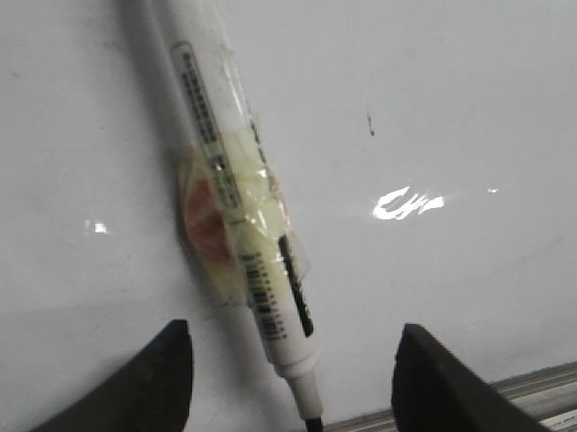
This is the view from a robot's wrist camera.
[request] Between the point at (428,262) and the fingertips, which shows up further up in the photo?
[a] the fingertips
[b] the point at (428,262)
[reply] b
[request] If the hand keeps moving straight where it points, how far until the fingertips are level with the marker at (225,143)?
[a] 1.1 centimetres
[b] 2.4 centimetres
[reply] b
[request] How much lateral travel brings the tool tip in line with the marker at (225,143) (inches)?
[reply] Left 0.7 inches.
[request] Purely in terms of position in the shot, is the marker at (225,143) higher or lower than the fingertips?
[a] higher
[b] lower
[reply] a
